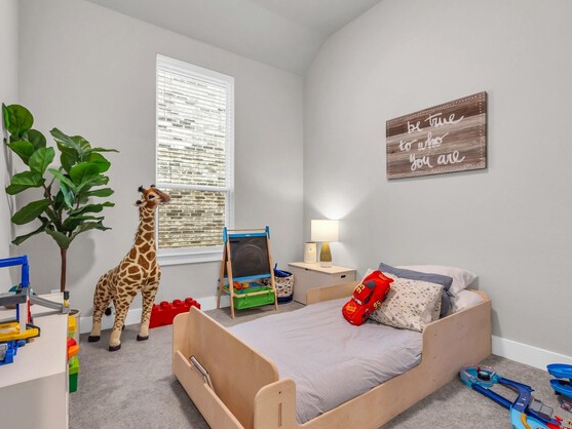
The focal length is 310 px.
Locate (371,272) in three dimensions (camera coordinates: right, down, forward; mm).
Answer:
(701, 476, 2534)

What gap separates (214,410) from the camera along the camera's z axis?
1.40 metres

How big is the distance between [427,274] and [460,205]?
716 mm

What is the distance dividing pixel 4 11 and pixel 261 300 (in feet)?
9.94

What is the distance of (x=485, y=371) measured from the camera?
6.26ft

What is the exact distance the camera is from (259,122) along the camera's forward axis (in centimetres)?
388

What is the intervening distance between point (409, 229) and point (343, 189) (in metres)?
0.96

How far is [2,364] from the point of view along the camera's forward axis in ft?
3.24

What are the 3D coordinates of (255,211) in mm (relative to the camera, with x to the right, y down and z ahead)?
(-383, -33, 3846)

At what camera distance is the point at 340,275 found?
335 cm

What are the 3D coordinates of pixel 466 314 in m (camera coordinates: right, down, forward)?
(1.20, 0.67, 2.05)

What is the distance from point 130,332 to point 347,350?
2.08 metres

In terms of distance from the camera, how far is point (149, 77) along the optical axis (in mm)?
3156

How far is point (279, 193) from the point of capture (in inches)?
160

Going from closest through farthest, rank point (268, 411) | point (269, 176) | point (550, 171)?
point (268, 411), point (550, 171), point (269, 176)

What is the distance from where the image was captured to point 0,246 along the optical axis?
180 cm

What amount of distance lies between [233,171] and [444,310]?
2.60 metres

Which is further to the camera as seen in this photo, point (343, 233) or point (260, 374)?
point (343, 233)

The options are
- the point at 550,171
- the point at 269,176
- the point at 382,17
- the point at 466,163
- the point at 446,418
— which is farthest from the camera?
the point at 269,176

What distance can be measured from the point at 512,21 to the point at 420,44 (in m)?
0.74

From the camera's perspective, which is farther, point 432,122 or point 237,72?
point 237,72

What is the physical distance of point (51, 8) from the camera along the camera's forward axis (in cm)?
268

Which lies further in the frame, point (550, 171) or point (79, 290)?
point (79, 290)
